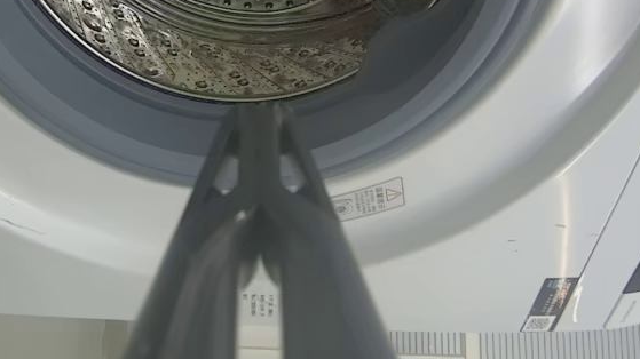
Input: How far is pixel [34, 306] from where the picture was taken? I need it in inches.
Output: 17.7in
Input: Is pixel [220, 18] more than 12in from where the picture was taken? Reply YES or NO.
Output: YES
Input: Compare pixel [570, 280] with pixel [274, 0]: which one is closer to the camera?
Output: pixel [570, 280]
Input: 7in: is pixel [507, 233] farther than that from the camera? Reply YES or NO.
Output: YES
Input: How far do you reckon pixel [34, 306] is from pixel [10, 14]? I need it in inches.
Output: 9.4in
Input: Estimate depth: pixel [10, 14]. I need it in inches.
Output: 13.1in
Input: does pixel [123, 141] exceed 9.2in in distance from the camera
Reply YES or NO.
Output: YES
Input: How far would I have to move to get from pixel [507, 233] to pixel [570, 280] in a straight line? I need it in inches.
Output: 3.1in
